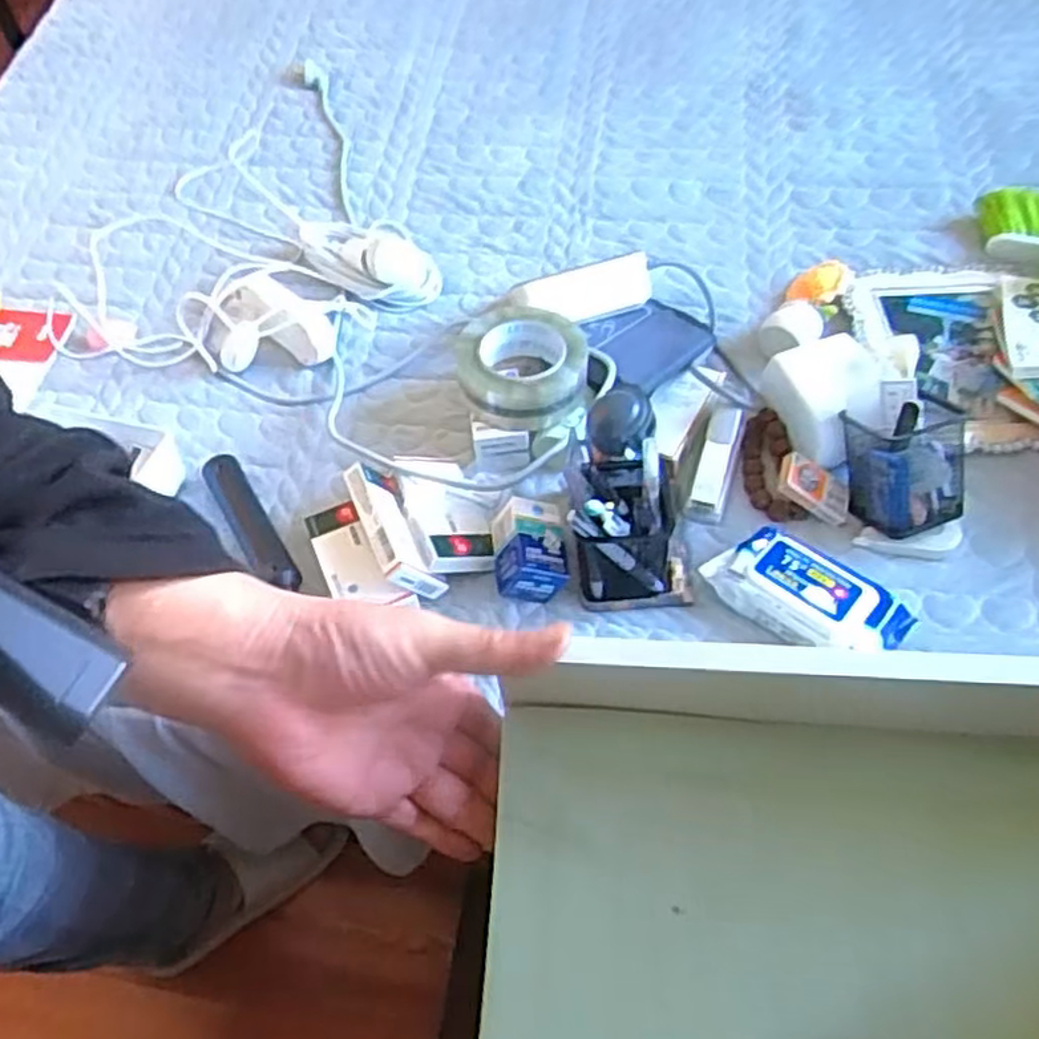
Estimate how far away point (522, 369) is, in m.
0.811
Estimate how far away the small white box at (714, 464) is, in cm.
80.8
